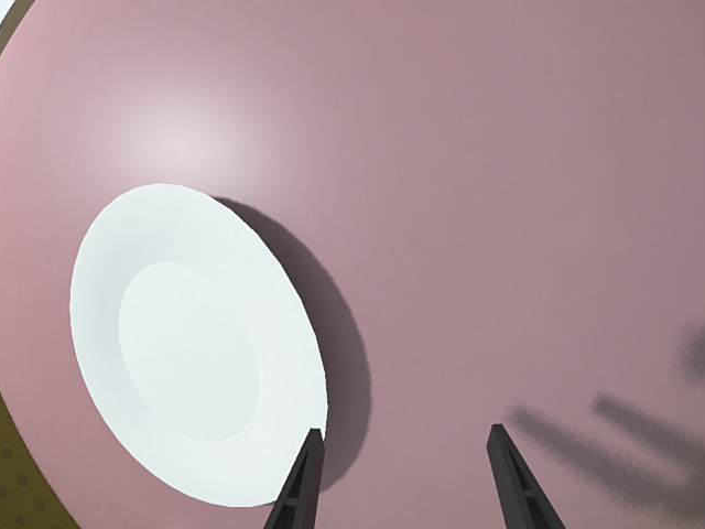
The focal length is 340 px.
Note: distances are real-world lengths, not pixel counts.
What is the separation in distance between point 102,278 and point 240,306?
0.126 m

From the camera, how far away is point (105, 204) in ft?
0.723

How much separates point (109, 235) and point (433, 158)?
21.8cm

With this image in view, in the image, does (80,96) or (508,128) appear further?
(80,96)

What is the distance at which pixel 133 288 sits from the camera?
0.214 m

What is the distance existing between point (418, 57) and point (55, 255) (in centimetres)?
34.5

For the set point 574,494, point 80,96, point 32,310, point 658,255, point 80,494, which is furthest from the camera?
point 80,494

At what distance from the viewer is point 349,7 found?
0.551 ft

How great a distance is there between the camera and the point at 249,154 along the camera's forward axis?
189mm

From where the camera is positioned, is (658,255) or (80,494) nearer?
(658,255)

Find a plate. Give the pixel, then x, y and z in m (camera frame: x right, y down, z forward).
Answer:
[195, 345], at (-0.103, 0.052, 0.205)

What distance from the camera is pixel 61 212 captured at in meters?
0.237

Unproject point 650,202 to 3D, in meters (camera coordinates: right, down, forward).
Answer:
(0.168, -0.036, 0.141)

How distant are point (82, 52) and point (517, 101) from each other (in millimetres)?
388

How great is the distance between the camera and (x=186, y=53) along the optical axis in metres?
0.194

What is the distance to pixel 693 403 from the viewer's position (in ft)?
0.458

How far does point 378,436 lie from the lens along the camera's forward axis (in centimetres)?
18.9

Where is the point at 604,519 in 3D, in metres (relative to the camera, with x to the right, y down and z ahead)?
(0.185, 0.200, 0.160)
